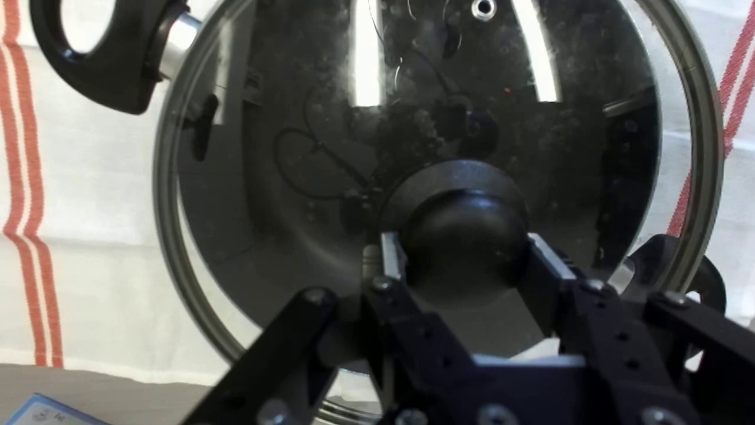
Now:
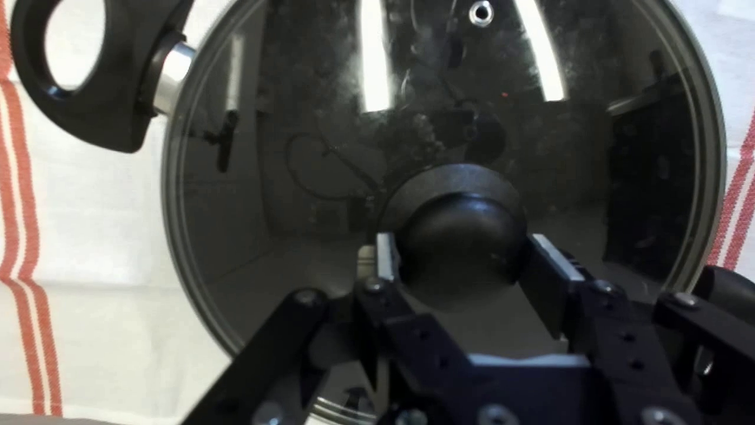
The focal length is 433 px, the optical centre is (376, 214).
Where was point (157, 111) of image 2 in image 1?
[162, 76]
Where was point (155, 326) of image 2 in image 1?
[153, 284]
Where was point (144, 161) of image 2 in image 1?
[145, 126]
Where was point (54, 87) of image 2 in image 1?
[69, 50]
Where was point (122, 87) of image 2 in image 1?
[131, 52]
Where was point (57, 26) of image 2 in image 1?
out of view
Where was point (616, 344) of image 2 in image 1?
on the gripper
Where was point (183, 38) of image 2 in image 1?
[187, 9]
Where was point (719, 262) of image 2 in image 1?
hidden
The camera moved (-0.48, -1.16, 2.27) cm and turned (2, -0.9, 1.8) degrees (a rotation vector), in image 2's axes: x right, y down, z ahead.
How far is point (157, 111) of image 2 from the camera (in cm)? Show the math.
Same point in image 1: (162, 76)
Lens distortion: small
Without the rotation = (162, 76) rotated by (-2, 0.9, -1.8) degrees = (169, 100)
Disparity in x = 169 - 157 = 12 px
Pixels from centre = 169 - 376 = -207 px
Depth = (focal length × move right - pixels from centre × move ahead) / disparity = (433 × (-0.48) - (-207) × 2.27) / 12 = (-207.84 - (-469.89)) / 12 = 262.05 / 12 = 21.8 cm
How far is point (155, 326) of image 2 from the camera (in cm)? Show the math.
Same point in image 1: (153, 284)
Lens distortion: small
Without the rotation = (153, 284) rotated by (-2, 0.9, -1.8) degrees = (163, 306)
Disparity in y = 306 - 326 = -20 px
Pixels from centre = 306 - 214 = 92 px
Depth = (focal length × move down - pixels from centre × move ahead) / disparity = (433 × (-1.16) - 92 × 2.27) / (-20) = (-502.28 - 208.84) / (-20) = -711.12 / (-20) = 35.6 cm
